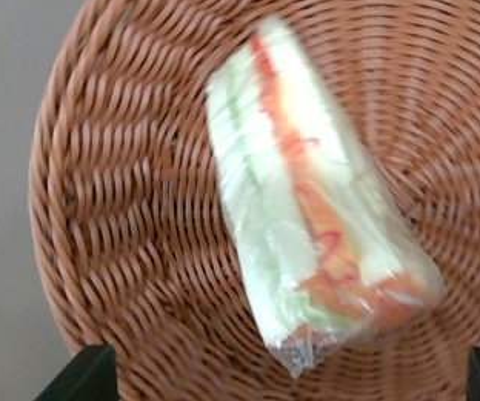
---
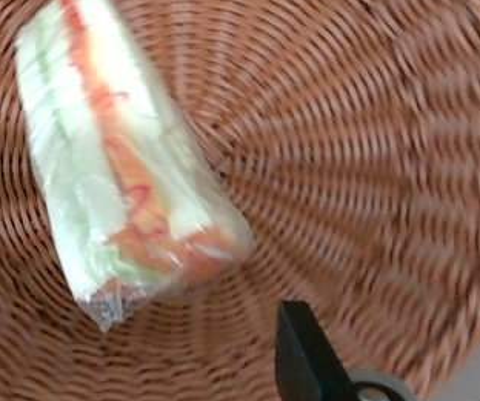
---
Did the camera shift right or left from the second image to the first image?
left
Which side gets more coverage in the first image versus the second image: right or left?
left
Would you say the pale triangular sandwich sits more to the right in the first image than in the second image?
yes
